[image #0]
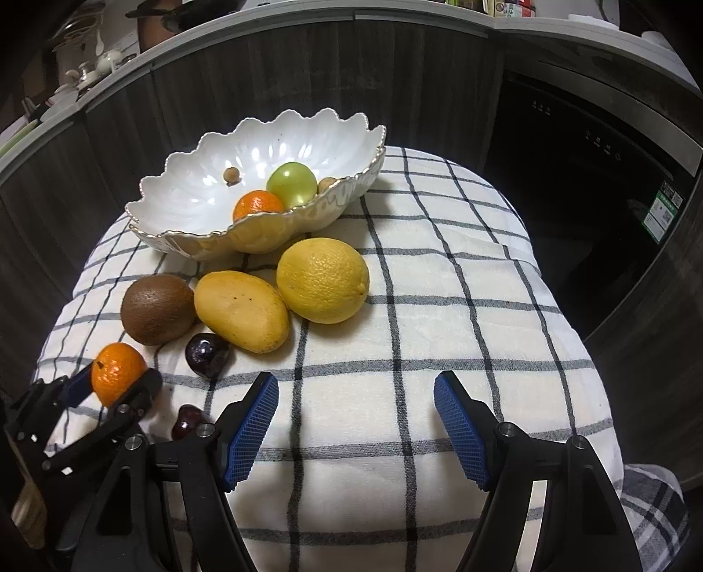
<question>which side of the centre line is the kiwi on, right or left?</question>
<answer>left</answer>
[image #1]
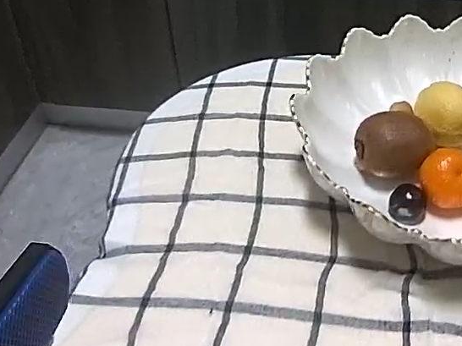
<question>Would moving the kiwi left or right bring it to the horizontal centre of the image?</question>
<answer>left</answer>
